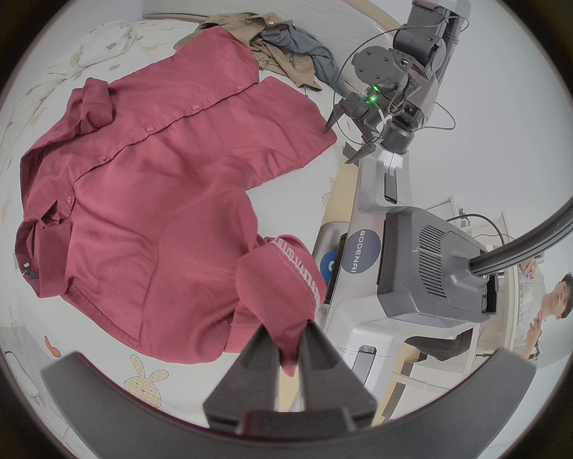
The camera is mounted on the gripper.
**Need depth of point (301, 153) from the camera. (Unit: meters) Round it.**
0.27 m

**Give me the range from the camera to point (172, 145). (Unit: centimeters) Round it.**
19 cm

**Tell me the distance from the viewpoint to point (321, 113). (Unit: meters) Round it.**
0.37 m

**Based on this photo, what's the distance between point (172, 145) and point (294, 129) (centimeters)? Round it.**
23 cm

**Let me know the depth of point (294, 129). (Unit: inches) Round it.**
11 in

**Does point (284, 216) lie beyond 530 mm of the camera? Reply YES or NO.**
NO

